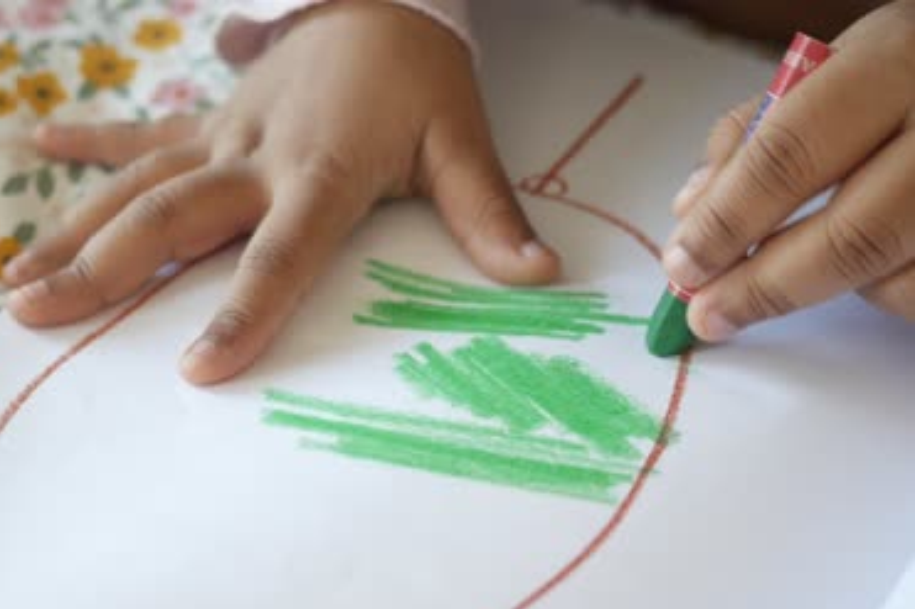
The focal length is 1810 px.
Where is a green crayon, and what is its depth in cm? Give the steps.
Location: (677, 297)
Edges: (654, 353), (810, 38)
Size in pixels = sqrt((810 - 654)**2 + (353 - 38)**2) = 352 px
Physical size ~ 6.8 cm
Depth = focal length * physical size / size in pixels = 1810 * 6.8 / 352 = 35.0 cm
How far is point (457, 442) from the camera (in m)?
0.338
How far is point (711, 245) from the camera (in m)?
0.339
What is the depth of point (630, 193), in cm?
39.8
